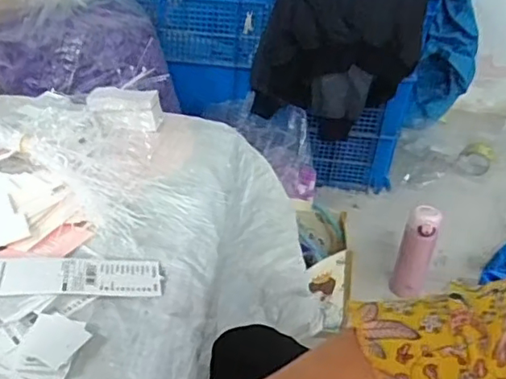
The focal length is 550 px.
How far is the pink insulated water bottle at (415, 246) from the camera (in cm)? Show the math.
Edge pixels: (428, 206), (402, 298)
Physical size ≈ 20.3 cm
Size in the image = sqrt((428 - 402)^2 + (298 - 206)^2) = 96 px
Distance = focal length * physical size / size in the image = 550 * 20.3 / 96 = 116.3 cm
